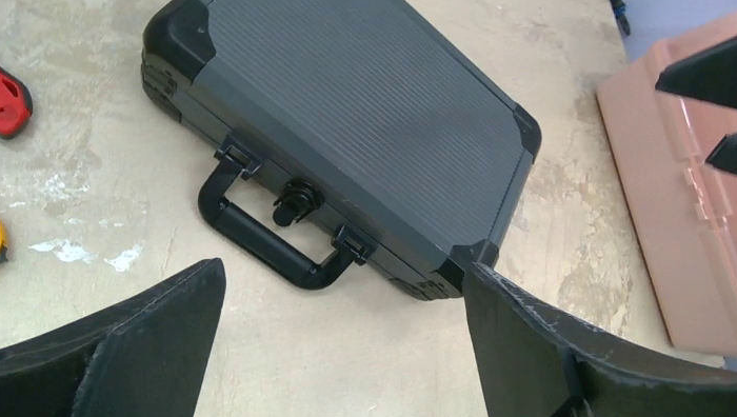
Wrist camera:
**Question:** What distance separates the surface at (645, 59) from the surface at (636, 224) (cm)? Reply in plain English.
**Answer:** The distance separating the surface at (645, 59) and the surface at (636, 224) is roughly 23.0 centimeters.

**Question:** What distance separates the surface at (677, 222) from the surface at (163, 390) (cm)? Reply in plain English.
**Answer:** The distance separating the surface at (677, 222) and the surface at (163, 390) is roughly 66.7 centimeters.

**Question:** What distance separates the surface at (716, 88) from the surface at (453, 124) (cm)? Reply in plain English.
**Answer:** The distance separating the surface at (716, 88) and the surface at (453, 124) is roughly 21.4 centimeters.

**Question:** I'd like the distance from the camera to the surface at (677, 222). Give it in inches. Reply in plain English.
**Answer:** Looking through the camera, the surface at (677, 222) is about 23.4 inches away.

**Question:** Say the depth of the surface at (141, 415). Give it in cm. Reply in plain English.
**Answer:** From the viewpoint of this photo, the surface at (141, 415) is 9.3 centimeters away.

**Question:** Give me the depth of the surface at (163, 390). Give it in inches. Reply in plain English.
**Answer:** From where the picture was taken, the surface at (163, 390) is about 4.1 inches away.

